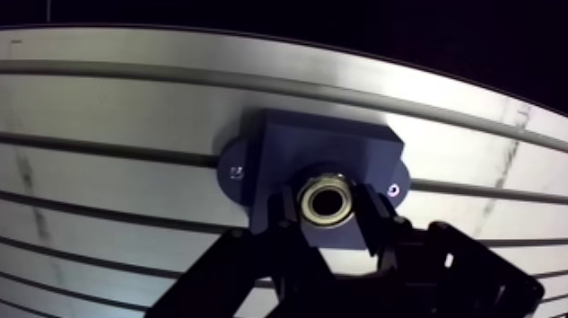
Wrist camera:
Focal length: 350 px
From the lens, the point at [388, 123] is about 198 mm away.
The dark blue housing seen at [274, 154] appears at a camera distance of 173 mm.
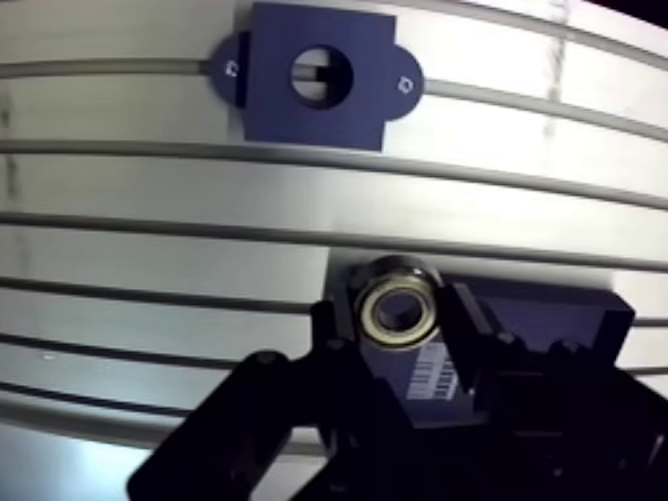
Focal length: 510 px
From the lens, the housing seen at [272, 55] is about 249 mm away.
The point at [164, 379] appears at a camera distance of 352 mm.
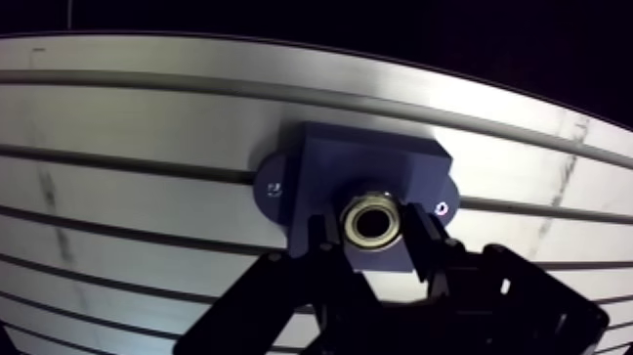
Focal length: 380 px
From the lens, the point at [104, 306] is about 248 mm away.
The point at [82, 79] appears at a camera distance of 176 mm.
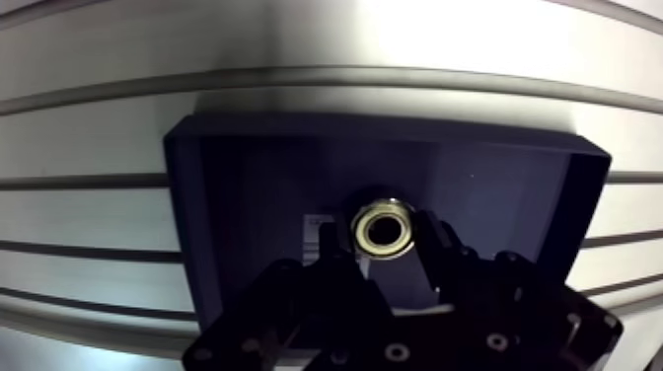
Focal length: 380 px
From the lens, the dark tray seen at [248, 178] is about 179 mm away.
The bearing seen at [383, 227] appears at a camera distance of 180 mm.
